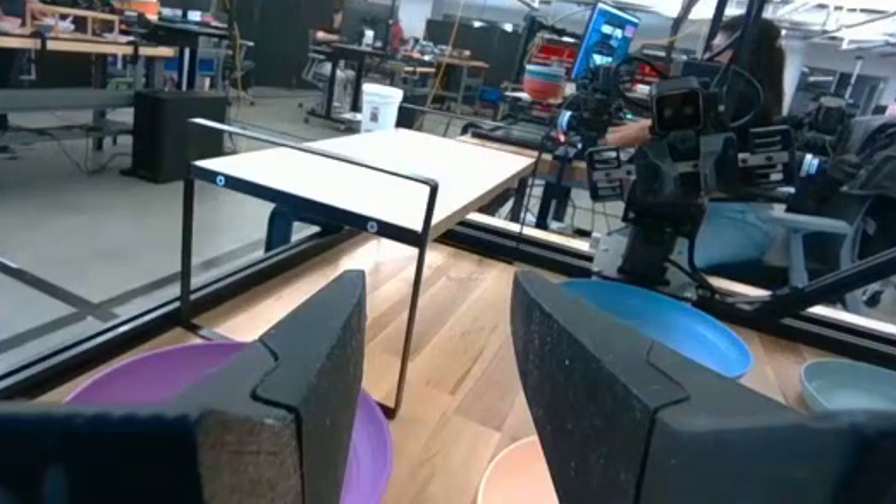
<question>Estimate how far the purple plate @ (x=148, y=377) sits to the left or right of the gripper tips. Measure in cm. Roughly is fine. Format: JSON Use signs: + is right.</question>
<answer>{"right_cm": -18}</answer>
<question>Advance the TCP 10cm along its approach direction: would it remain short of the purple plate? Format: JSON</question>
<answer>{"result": true}</answer>
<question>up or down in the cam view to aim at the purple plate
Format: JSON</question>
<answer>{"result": "down"}</answer>
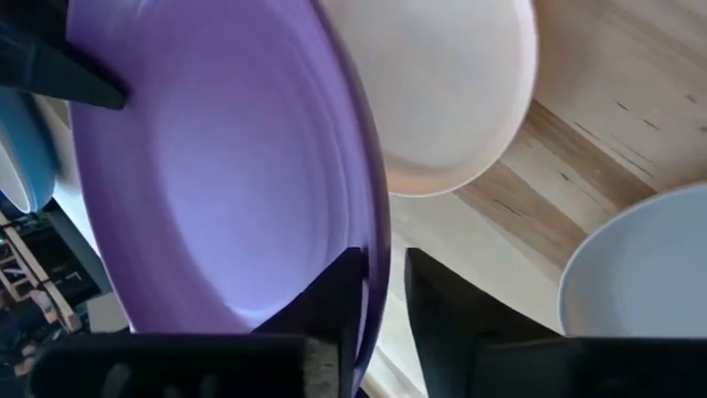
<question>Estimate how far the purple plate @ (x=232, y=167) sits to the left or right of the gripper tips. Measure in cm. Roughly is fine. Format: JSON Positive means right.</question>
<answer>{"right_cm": -6}</answer>
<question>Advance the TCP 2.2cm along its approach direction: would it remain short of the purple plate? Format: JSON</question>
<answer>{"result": true}</answer>
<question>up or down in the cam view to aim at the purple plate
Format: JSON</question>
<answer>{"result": "up"}</answer>
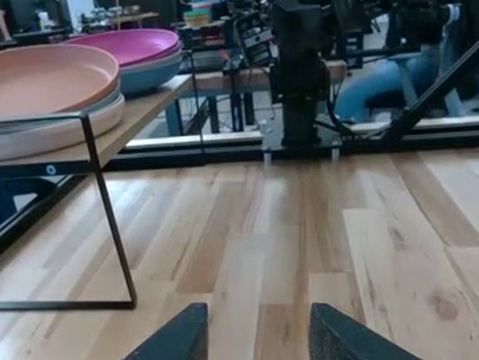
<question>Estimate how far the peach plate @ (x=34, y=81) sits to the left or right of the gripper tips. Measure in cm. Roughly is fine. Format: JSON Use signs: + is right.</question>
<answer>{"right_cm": -20}</answer>
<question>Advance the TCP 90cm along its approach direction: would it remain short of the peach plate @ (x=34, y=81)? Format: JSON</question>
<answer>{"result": false}</answer>
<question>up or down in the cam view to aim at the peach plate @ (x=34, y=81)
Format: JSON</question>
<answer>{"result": "up"}</answer>
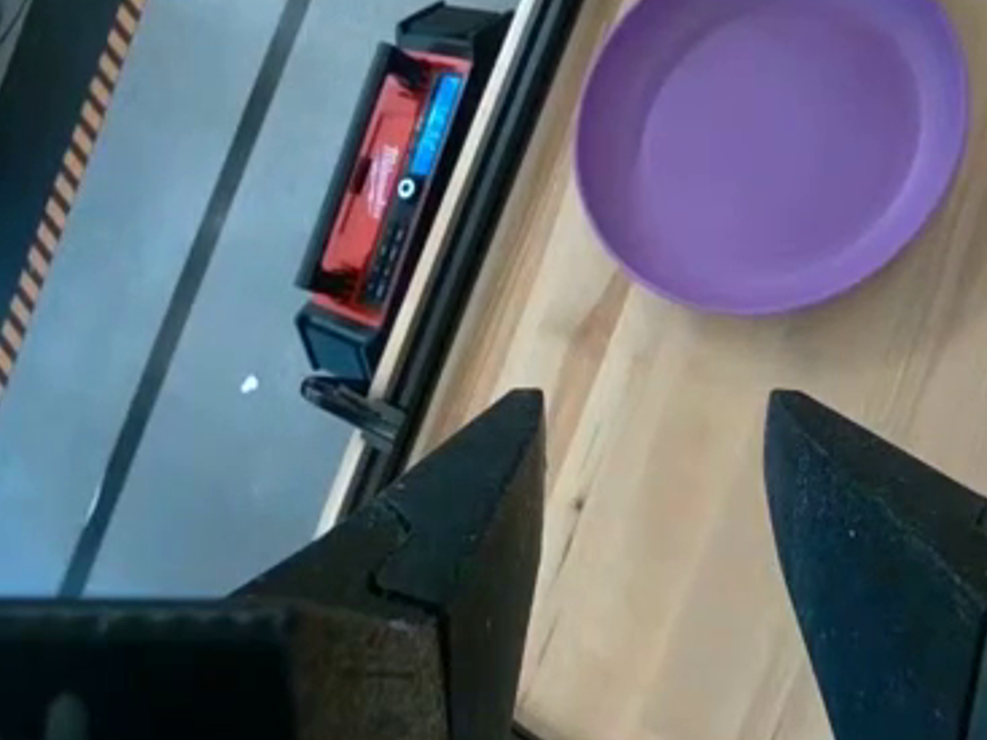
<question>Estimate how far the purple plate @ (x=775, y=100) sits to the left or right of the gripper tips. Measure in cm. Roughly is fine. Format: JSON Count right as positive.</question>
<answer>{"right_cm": 9}</answer>
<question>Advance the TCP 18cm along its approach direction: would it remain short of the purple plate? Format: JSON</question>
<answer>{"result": true}</answer>
